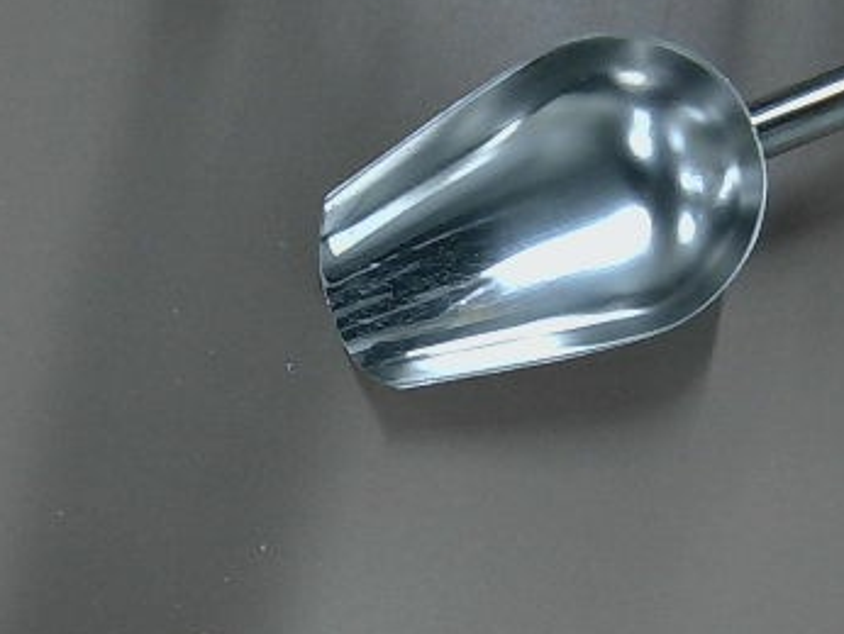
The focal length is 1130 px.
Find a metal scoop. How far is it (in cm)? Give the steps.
Pixel: (552, 210)
Endpoints: (653, 39), (727, 287)
Size in the image = √((727 − 653)² + (287 − 39)²) = 259 px
Physical size ≈ 8.1 cm
Distance from the camera = focal length × physical size ÷ size in the image = 1130 × 8.1 ÷ 259 = 35.3 cm
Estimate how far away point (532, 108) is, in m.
0.362
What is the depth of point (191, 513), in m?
0.388
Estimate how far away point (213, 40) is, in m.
0.398
